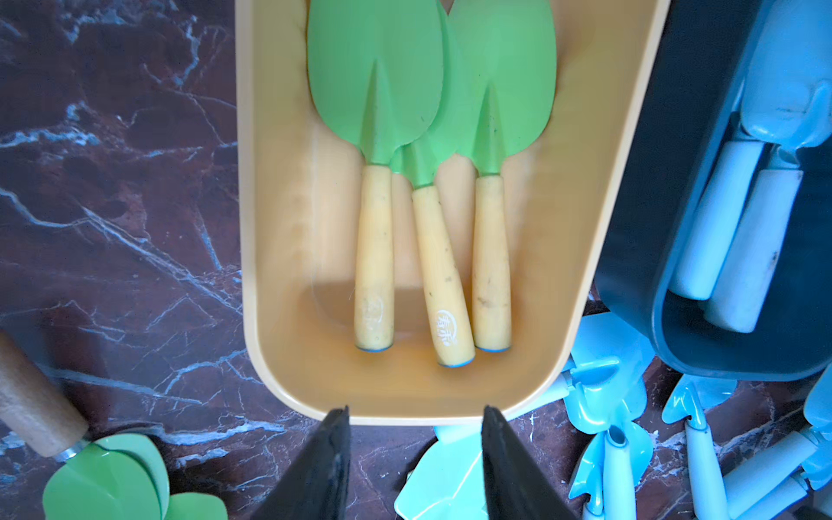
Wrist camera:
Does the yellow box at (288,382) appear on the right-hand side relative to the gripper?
No
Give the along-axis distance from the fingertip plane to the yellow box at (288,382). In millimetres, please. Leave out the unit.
40
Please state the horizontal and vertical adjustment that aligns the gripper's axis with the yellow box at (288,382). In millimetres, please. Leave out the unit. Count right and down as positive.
-62, 27
